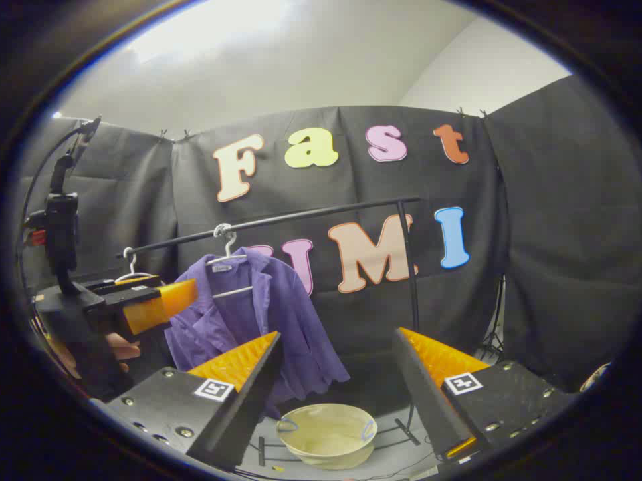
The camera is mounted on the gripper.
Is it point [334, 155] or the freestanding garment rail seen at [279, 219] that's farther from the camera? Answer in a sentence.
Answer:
Point [334, 155] is the farther one.
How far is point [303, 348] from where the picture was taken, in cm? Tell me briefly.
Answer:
Roughly 57.1 centimetres from the viewpoint.
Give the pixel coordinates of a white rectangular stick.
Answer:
I don't see the white rectangular stick anywhere in the frame.
